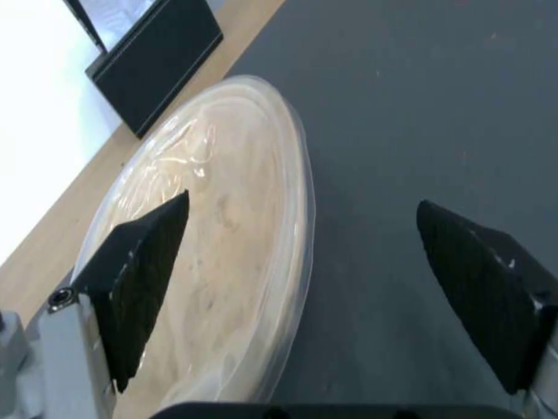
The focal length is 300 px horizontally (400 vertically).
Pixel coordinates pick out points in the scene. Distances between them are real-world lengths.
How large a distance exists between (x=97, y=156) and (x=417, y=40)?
57.0 cm

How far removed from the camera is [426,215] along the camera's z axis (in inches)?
4.61

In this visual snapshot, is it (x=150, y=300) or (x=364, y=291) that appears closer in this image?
(x=150, y=300)

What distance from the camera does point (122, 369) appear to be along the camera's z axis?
8.1 centimetres

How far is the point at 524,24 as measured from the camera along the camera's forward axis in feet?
0.646

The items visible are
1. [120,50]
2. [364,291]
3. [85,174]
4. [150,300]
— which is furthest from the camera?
[85,174]

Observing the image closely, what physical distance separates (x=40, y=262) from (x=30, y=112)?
220mm

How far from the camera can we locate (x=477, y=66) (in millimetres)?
201

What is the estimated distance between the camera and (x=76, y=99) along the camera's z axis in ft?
1.821

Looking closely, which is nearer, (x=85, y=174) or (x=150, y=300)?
(x=150, y=300)

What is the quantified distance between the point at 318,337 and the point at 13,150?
62.1 centimetres

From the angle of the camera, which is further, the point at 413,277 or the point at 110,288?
the point at 413,277

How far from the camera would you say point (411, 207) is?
17.5cm

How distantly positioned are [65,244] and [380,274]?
17.88 inches

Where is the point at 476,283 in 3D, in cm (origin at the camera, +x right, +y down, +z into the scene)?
(6.2, 1.7, 9.2)

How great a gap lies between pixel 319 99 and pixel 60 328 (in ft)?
0.809

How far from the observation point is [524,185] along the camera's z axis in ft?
0.486

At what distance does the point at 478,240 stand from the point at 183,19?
49.5 centimetres

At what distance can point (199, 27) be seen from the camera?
48.7 cm

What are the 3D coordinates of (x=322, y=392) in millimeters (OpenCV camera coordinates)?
(22, 69, 149)

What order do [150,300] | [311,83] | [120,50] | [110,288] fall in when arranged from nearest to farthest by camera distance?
[110,288]
[150,300]
[311,83]
[120,50]

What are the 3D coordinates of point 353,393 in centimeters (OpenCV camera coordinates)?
(3.6, 6.6, 14.2)

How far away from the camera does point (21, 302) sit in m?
0.407
